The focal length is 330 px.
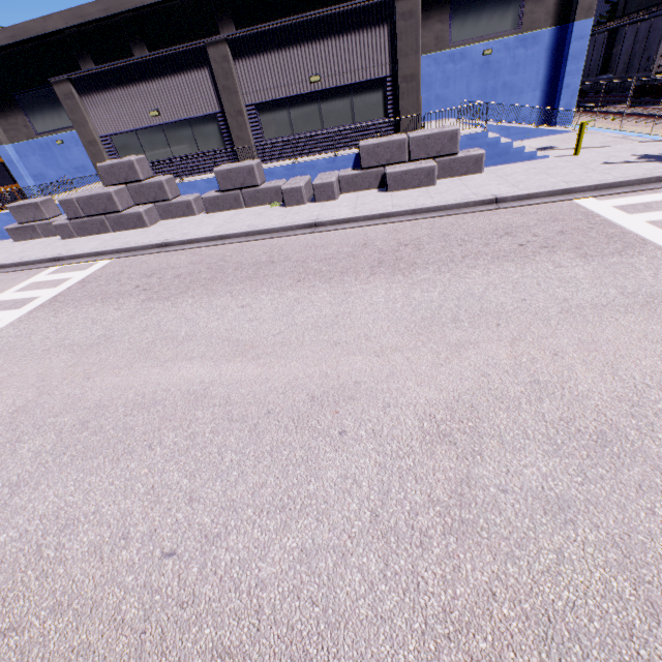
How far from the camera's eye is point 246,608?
2.90 metres

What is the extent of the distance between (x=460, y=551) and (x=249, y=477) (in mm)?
2378

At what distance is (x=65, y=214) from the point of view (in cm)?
1728

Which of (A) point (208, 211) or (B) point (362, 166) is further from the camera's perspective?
(A) point (208, 211)

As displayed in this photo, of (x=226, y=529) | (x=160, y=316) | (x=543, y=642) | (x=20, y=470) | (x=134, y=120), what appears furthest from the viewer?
(x=134, y=120)

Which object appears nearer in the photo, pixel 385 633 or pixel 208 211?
pixel 385 633

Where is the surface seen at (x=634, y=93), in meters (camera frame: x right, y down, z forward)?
(21.57, -16.87, 23.52)

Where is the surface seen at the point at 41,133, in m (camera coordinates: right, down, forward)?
(-21.88, -14.91, 25.05)

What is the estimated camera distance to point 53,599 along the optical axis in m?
3.22

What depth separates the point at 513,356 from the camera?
16.2 ft

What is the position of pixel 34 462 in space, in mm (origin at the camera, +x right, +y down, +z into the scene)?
(-4246, 1889, 4742)

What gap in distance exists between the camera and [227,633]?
9.14 feet

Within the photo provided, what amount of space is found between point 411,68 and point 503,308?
43.5 ft

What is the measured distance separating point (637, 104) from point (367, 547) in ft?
100

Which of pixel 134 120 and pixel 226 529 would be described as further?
pixel 134 120

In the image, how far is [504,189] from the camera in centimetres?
1120

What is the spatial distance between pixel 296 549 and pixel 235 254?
31.1 feet

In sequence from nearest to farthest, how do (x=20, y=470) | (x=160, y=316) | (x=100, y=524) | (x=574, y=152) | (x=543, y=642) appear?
(x=543, y=642)
(x=100, y=524)
(x=20, y=470)
(x=160, y=316)
(x=574, y=152)

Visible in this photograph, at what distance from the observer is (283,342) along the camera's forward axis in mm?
6234

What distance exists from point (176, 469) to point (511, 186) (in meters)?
12.8

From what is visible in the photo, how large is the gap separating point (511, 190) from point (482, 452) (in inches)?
406

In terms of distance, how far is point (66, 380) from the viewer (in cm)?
639

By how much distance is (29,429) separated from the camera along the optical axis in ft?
17.6
